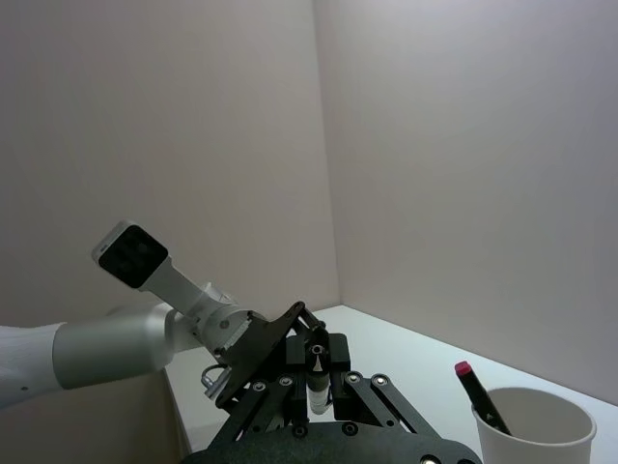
**Question:** So is pixel column 114, row 369 further from the camera than 20 centimeters, would you say? Answer yes or no.
**Answer:** yes

**Question:** Compute the norm of the vector from pixel column 539, row 281 to pixel column 114, row 369. (Unit: cm) Just the number.
**Answer:** 56.8

**Question:** Which is at less depth: pixel column 443, row 138 or pixel column 229, row 396?
**Answer:** pixel column 229, row 396

